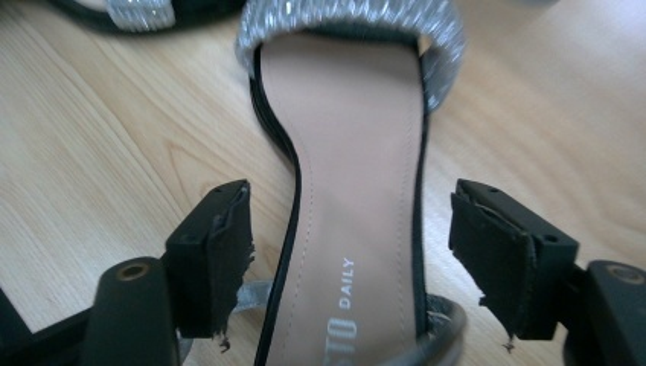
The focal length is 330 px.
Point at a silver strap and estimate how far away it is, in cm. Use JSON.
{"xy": [140, 16], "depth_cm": 16.2}
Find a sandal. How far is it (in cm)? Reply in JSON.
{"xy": [110, 16], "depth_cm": 16.9}
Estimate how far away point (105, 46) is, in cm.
18.1
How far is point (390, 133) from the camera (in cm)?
14.6
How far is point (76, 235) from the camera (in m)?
0.157
